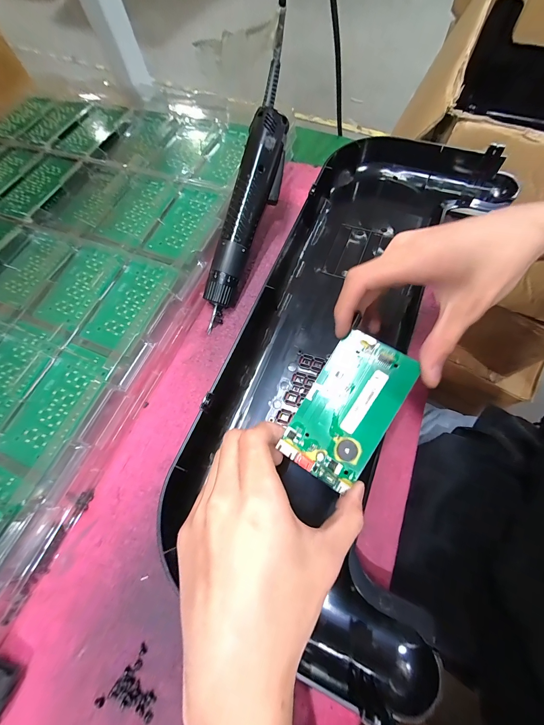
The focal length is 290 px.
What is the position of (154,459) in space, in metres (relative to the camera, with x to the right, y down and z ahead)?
(-0.104, 0.087, 0.262)

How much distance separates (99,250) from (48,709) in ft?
1.265

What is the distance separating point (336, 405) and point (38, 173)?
1.564 feet

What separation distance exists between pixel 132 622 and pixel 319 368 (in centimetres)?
24.8

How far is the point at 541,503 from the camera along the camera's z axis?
286mm

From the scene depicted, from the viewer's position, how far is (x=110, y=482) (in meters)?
0.260

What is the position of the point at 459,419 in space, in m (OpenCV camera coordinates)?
(0.281, 0.086, 0.433)

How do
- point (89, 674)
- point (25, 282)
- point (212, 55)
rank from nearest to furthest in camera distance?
1. point (89, 674)
2. point (212, 55)
3. point (25, 282)

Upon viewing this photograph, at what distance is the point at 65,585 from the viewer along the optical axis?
0.765ft

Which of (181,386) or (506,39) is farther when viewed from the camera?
(506,39)

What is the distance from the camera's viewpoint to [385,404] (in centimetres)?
20.9

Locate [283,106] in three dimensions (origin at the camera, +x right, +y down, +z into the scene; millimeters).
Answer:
(87, -1828, 2074)

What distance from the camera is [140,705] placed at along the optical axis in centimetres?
20.1

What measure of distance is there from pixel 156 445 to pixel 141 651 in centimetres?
14.3

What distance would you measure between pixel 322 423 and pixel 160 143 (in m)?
0.433

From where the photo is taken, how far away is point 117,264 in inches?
12.62

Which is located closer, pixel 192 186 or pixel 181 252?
pixel 181 252

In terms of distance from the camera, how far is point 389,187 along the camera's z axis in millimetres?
362

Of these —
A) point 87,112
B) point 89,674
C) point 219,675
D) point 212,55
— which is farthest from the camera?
point 87,112

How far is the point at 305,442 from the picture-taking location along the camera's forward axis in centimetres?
21.6

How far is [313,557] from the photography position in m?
0.157

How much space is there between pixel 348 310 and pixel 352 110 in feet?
6.952

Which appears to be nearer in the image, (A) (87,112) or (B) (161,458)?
(B) (161,458)
